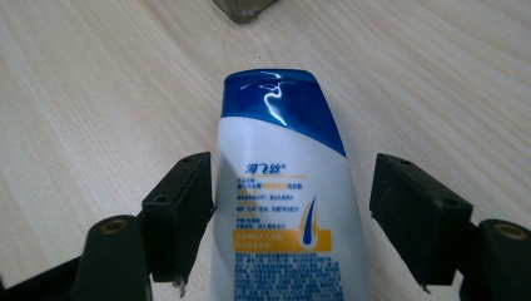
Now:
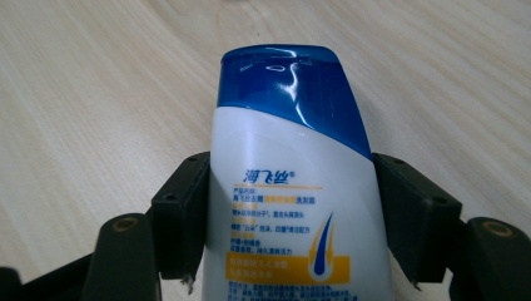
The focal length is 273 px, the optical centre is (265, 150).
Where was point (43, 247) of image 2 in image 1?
[55, 243]
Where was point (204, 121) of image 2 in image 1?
[209, 132]
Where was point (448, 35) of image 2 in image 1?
[423, 66]
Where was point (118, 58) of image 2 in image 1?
[132, 72]
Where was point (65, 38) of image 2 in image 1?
[84, 52]
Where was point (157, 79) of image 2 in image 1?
[167, 93]
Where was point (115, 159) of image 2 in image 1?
[126, 164]
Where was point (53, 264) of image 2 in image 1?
[63, 258]
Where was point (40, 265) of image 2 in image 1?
[52, 259]
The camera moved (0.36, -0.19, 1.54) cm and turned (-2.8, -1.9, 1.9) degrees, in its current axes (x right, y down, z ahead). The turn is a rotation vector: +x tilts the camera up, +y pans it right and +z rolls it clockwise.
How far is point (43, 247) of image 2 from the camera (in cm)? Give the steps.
Match in image 1: (55, 243)
Lens distortion: small
Without the rotation = (55, 243) rotated by (2.8, 1.9, -1.9) degrees = (75, 233)
Disparity in x = 75 − 43 = 32 px
Pixels from centre = 75 − 265 = -190 px
Depth = (focal length × move right − pixels from centre × move ahead) ÷ disparity = (273 × 0.36 − (-190) × 1.54) ÷ 32 = (98.28 − (-292.6)) ÷ 32 = 390.88 ÷ 32 = 12.2 cm
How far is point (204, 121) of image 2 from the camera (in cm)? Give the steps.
Match in image 1: (209, 132)
Lens distortion: small
Without the rotation = (209, 132) rotated by (2.8, 1.9, -1.9) degrees = (217, 120)
Disparity in x = 217 − 204 = 13 px
Pixels from centre = 217 − 265 = -48 px
Depth = (focal length × move right − pixels from centre × move ahead) ÷ disparity = (273 × 0.36 − (-48) × 1.54) ÷ 13 = (98.28 − (-73.92)) ÷ 13 = 172.2 ÷ 13 = 13.2 cm
